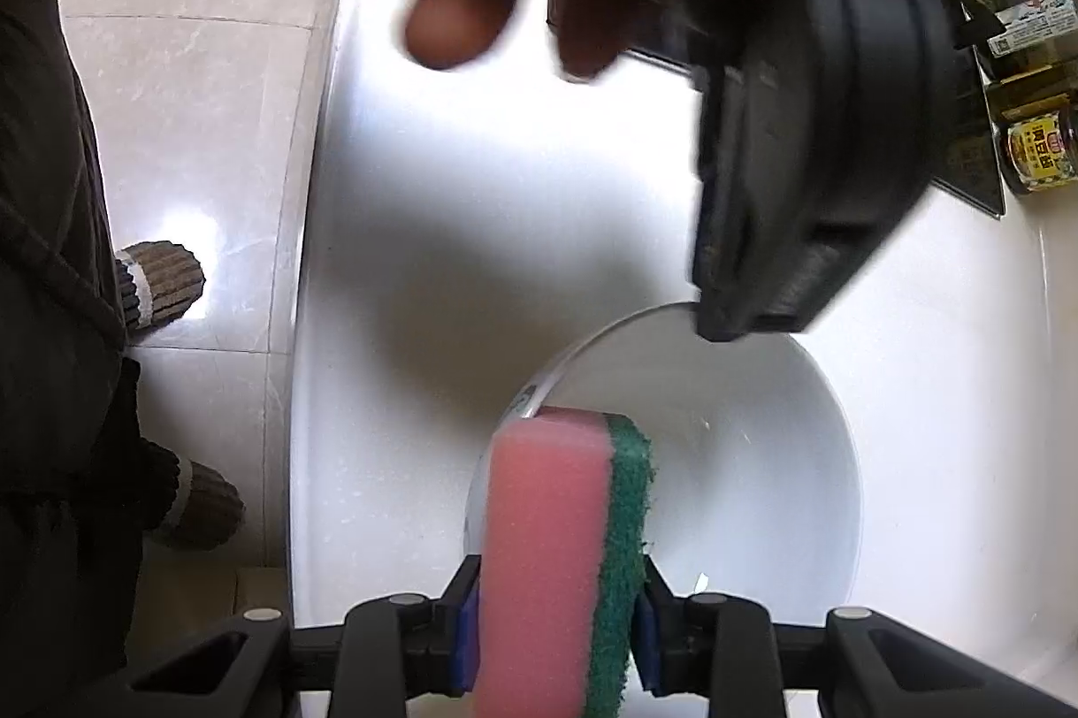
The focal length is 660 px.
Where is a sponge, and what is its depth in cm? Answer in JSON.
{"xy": [567, 495], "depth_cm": 11.4}
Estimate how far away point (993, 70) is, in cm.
40.5
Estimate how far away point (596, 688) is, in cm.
11.3
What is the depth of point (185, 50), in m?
0.832
